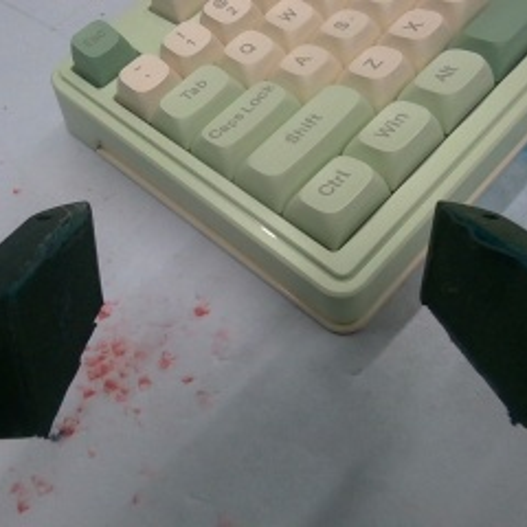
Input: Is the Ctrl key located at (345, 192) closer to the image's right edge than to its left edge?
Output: yes
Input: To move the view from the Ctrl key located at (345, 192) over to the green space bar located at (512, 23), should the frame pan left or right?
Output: right
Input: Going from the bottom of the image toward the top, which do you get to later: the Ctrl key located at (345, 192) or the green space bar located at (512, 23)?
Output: the green space bar
